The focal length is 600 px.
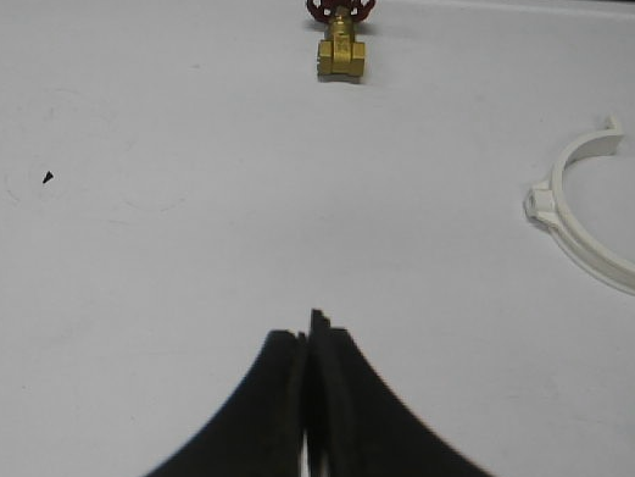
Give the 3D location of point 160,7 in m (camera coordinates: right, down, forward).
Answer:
(-0.126, -0.185, 0.478)

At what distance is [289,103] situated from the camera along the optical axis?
0.430 metres

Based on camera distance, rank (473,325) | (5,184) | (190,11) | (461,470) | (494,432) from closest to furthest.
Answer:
(461,470), (494,432), (473,325), (5,184), (190,11)

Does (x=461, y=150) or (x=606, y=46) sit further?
(x=606, y=46)

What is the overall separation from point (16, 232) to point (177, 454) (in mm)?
319

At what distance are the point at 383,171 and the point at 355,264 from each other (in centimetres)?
7.7

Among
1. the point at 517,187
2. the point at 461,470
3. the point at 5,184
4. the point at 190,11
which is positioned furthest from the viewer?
the point at 190,11

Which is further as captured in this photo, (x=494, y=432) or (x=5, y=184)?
(x=5, y=184)

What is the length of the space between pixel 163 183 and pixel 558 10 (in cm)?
37.6

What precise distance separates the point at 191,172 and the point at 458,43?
248 millimetres

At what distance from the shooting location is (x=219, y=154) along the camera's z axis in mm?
397

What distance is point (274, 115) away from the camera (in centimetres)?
42.3

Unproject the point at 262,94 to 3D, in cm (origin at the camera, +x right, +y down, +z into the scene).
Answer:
(-4.0, -10.5, 43.3)

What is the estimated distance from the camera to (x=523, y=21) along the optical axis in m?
0.510

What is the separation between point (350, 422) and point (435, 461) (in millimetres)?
13

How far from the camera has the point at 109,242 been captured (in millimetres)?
351

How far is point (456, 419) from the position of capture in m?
0.312

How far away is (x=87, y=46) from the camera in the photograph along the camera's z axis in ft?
1.456

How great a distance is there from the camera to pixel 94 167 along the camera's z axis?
1.249 feet

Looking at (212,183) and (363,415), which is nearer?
(363,415)

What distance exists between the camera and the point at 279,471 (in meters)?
0.068

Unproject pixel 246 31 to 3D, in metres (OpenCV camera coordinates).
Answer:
(-0.056, -0.164, 0.472)

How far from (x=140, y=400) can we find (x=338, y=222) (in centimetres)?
15.5
